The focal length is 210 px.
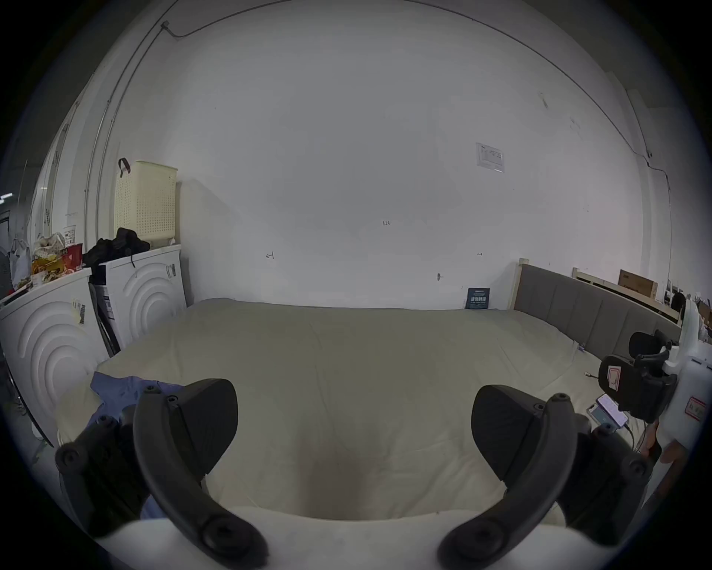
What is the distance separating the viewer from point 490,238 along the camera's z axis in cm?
112.5

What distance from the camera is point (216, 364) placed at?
544mm

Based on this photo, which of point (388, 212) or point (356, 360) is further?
point (388, 212)

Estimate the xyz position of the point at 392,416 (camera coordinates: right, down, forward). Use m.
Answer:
(0.084, 0.306, 0.429)

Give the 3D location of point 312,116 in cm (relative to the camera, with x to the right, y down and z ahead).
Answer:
(-25.0, -96.2, 92.5)

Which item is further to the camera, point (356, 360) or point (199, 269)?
point (199, 269)

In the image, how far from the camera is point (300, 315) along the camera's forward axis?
1006mm

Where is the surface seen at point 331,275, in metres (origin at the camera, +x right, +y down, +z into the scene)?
(-0.142, -0.059, 1.163)

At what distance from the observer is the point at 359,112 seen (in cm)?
92.6

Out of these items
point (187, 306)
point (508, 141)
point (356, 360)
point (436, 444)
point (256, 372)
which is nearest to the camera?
point (436, 444)

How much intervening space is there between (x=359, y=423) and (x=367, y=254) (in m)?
0.878

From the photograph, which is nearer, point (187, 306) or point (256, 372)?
point (256, 372)

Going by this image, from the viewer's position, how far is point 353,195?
1057 mm

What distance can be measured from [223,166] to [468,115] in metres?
1.554

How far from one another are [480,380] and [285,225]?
3.732 ft

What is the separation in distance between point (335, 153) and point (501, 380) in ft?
4.126

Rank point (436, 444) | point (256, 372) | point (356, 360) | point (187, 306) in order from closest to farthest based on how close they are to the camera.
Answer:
point (436, 444) < point (256, 372) < point (356, 360) < point (187, 306)

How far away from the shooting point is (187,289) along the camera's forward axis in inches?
45.60

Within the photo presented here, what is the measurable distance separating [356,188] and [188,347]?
3.519 feet

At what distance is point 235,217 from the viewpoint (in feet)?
3.481

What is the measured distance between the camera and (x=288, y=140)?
0.959m

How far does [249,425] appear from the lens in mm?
363

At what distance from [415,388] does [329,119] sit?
1322 millimetres
